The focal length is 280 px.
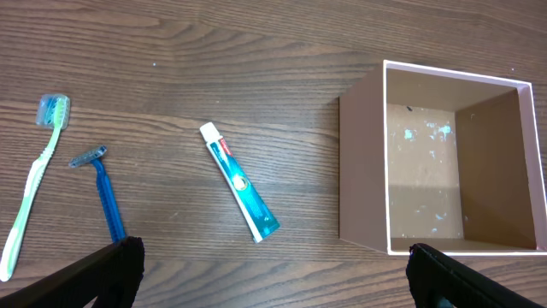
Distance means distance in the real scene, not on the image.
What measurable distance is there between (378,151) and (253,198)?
0.14 m

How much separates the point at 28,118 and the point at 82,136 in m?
0.06

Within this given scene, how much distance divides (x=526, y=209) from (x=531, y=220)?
0.01 m

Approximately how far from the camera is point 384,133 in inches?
10.23

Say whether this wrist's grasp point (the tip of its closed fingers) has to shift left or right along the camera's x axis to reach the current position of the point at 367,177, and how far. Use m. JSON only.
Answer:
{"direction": "right", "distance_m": 0.096}

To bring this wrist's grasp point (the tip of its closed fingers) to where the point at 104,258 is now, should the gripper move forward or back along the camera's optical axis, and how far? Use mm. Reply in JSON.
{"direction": "back", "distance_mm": 21}

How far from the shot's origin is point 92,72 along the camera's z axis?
311 mm

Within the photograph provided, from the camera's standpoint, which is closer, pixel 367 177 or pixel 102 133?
pixel 367 177

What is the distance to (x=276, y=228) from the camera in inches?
12.68

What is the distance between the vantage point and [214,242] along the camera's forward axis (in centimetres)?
30.9

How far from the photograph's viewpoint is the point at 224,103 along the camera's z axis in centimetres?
33.7

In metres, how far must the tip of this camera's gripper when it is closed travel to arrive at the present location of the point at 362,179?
0.22

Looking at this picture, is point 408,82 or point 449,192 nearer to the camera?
point 408,82

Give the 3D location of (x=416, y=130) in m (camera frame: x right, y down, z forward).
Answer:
(0.199, -0.034, 0.386)

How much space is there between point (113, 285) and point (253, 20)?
0.36 metres

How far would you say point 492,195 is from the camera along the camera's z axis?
340 mm

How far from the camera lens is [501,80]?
30.1 centimetres

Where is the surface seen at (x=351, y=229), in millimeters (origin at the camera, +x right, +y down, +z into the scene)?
(86, 83, 308)

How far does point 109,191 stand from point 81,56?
0.16 meters

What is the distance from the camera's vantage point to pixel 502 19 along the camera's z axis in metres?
0.46

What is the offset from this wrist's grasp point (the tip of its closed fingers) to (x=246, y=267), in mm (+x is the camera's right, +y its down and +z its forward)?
(-30, 93, 217)

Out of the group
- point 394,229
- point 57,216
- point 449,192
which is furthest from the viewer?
point 449,192

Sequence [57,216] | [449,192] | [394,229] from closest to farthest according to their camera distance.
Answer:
[57,216] → [394,229] → [449,192]

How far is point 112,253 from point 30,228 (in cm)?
28.3

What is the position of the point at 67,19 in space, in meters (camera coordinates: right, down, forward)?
(-0.237, -0.155, 0.315)

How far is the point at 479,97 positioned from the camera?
1.129 feet

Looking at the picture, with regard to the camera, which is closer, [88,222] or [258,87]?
[88,222]
